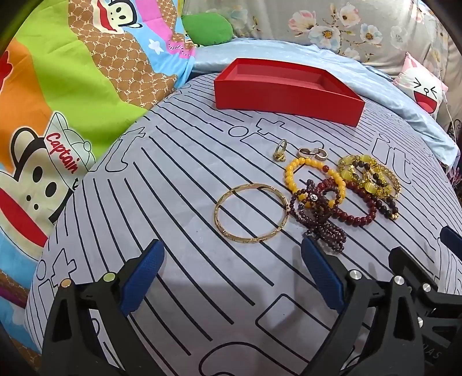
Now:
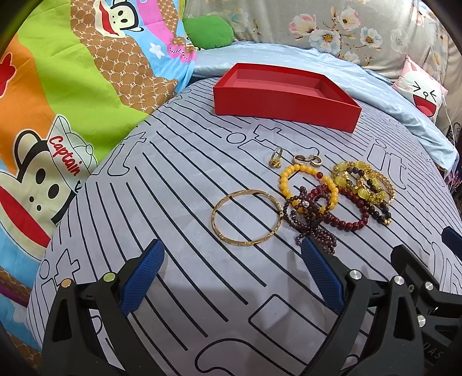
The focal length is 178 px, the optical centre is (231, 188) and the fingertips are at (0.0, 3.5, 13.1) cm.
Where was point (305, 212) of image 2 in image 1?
[313, 206]
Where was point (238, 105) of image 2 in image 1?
[239, 98]
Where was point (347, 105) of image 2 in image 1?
[351, 99]
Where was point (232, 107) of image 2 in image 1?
[234, 101]
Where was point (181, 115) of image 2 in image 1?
[181, 109]
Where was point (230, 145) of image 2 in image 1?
[233, 138]
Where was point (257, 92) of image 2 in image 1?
[259, 86]
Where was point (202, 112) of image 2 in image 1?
[203, 107]
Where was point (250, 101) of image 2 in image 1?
[253, 94]
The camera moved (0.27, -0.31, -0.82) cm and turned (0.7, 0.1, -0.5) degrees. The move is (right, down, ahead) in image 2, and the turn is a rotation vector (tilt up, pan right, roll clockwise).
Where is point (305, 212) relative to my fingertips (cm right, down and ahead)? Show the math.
Same point in image 1: (313, 206)
Lens distortion: small
Corrected for the turn = (313, 206) rotated by (-0.7, -0.1, 0.5) degrees = (313, 209)
Parallax in x = 313 - 305 = 8 px, too small to triangulate
Estimated depth: about 14.2 cm
Right of the camera: about 6.4 cm
Down from the camera: about 2.0 cm
Offset = (right, down, depth) - fingertips = (6.4, 2.0, 14.2) - (0.0, 3.5, 13.1) = (6.4, -1.5, 1.1) cm
Between the fingers? no
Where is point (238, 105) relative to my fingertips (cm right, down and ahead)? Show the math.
Same point in image 1: (239, 98)
Lens distortion: small
Corrected for the turn = (239, 98) rotated by (-0.7, -0.1, 0.5) degrees = (239, 101)
Parallax in y = 101 - 105 = -4 px, too small to triangulate
Estimated depth: about 25.5 cm
Right of the camera: about 1.1 cm
Down from the camera: about -12.8 cm
Offset = (right, down, depth) - fingertips = (1.1, -12.8, 25.5) - (0.0, 3.5, 13.1) = (1.1, -16.3, 12.4) cm
Between the fingers? no
